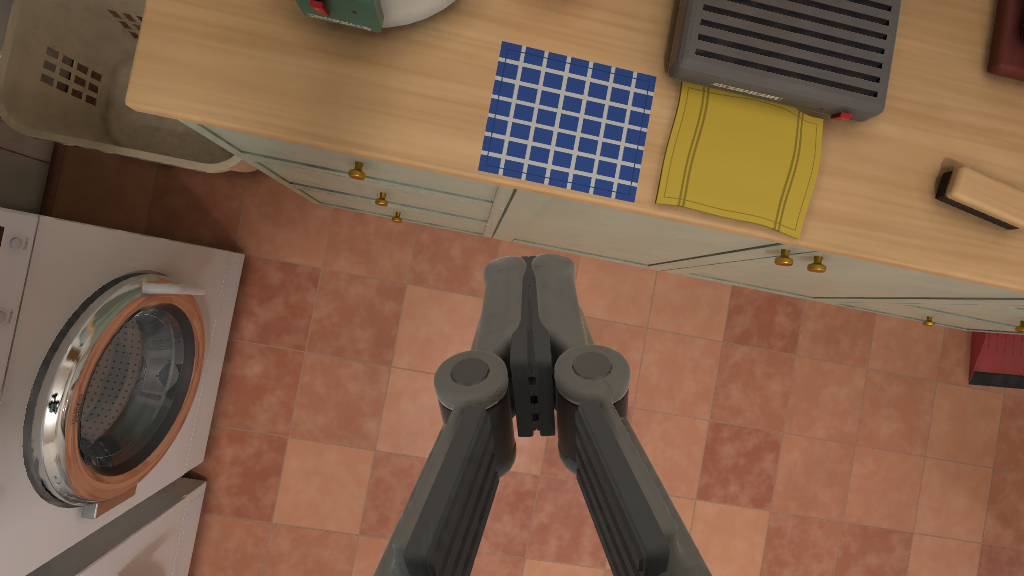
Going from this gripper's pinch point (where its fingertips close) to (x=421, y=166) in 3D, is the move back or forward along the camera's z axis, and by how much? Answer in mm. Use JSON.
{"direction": "forward", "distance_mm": 541}

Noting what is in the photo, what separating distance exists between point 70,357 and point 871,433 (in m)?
2.084

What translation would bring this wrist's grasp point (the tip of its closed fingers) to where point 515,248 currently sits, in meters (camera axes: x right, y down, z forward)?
(0.005, -0.129, 1.402)

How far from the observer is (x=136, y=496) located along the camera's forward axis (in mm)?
1126

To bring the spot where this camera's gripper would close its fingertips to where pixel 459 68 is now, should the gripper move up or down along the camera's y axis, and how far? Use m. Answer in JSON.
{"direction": "up", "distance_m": 0.304}

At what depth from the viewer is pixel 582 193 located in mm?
693

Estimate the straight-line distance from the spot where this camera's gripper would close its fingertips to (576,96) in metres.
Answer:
0.626

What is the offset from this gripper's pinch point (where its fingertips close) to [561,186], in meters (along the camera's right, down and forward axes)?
(0.062, -0.147, 0.554)

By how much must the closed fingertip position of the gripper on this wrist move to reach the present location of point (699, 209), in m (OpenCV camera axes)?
(0.255, -0.118, 0.566)

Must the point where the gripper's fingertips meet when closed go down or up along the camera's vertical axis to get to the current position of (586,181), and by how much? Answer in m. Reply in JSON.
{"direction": "up", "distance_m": 0.155}

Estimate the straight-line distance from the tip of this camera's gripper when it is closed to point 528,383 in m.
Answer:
0.031

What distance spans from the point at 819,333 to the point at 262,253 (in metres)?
1.741

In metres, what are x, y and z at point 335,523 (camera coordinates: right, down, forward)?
(-0.516, 0.688, 1.476)

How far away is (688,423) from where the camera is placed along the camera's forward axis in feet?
5.190

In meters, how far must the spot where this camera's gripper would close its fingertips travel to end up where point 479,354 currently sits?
0.033

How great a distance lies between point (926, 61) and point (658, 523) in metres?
0.968

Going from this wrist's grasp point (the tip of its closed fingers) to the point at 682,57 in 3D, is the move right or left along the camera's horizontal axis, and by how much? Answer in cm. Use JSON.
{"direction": "right", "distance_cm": 21.7}

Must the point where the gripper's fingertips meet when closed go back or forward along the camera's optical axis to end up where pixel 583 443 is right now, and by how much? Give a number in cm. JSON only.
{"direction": "back", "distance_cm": 4.1}

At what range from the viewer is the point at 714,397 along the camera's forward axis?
159.1 cm

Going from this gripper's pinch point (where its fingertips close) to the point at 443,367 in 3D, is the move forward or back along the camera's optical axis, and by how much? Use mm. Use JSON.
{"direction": "back", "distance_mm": 33}
